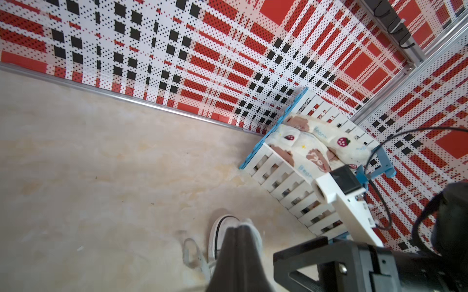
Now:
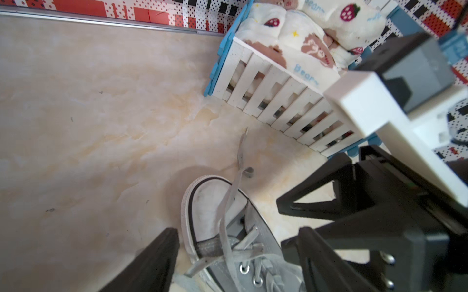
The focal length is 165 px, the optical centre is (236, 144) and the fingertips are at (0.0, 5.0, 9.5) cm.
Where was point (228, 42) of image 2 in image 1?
[260, 145]
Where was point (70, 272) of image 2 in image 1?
[151, 238]
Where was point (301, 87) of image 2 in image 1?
[300, 179]
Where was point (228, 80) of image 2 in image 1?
[255, 163]
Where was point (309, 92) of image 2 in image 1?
[306, 184]
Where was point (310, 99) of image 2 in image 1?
[307, 189]
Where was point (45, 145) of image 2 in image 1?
[158, 171]
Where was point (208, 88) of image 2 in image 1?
[242, 165]
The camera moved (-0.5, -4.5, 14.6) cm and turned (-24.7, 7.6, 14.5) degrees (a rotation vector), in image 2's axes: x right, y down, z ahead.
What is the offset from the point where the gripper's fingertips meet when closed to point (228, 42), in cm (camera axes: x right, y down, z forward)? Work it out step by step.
Match in image 1: (260, 145)
Lens distortion: small, but non-square pixels can throw off triangulation
Estimated depth: about 22.1 cm
Right of the camera: about -1.1 cm
Down from the camera: about -12.8 cm
Offset = (right, down, depth) - fingertips = (-1.1, -12.8, 22.1) - (0.0, 5.0, 9.5) = (-1.1, -17.8, 12.6) cm
If I closed now, would that point be between the fingertips? no
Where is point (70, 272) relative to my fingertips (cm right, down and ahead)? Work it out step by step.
Match in image 1: (151, 238)
Lens distortion: small
Corrected for the turn = (151, 238) rotated by (24.7, -7.6, -14.5) degrees = (154, 180)
Parallax in y = 180 - 272 = -92 px
Pixels from centre = 180 - 144 = 36 px
Depth = (focal length * move down - pixels from centre * move ahead) / parallax = (165 * (-4.5) - 36 * 14.6) / (-92) = (-742.5 - 525.6) / (-92) = -1268.1 / (-92) = 13.8 cm
Right of the camera: about -14.0 cm
Down from the camera: about 10.1 cm
Offset = (right, down, depth) - fingertips = (-14.0, 10.1, 13.8) - (0.0, 5.0, 9.5) = (-14.0, 5.1, 4.3) cm
If I closed now, would that point be between the fingertips? no
